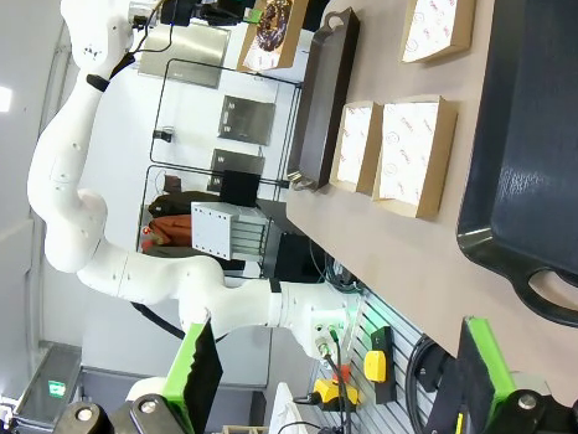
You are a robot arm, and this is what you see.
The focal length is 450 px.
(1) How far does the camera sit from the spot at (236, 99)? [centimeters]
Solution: 434.2cm
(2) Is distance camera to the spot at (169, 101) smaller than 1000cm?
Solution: Yep
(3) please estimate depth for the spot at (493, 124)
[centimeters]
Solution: 39.1cm
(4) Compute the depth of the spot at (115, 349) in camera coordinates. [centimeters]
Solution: 442.8cm
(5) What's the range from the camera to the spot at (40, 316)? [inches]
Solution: 165.7in
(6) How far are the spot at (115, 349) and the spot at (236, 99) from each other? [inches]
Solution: 113.5in
